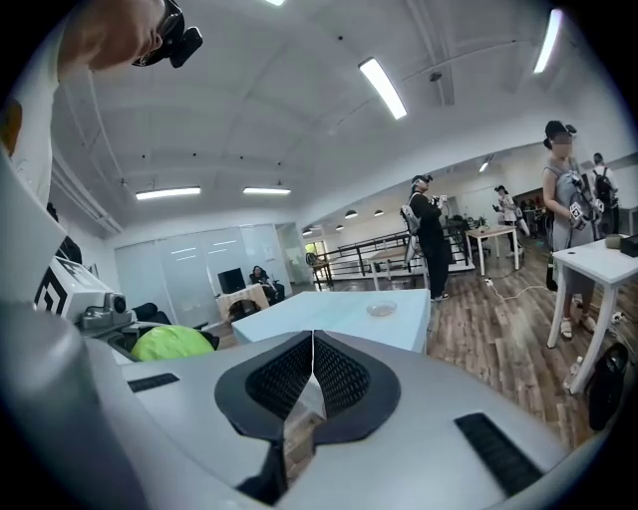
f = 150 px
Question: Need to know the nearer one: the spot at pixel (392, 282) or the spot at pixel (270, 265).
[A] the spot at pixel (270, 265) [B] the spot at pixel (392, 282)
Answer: [B]

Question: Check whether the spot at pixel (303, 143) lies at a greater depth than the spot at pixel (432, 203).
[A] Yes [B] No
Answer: [A]

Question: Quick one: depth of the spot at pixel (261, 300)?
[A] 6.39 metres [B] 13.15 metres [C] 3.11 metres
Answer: [C]

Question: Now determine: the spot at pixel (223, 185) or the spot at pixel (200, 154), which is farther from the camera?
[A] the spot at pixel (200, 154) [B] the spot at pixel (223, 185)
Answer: [B]

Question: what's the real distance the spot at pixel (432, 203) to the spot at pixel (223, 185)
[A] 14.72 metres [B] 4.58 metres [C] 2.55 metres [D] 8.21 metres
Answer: [B]

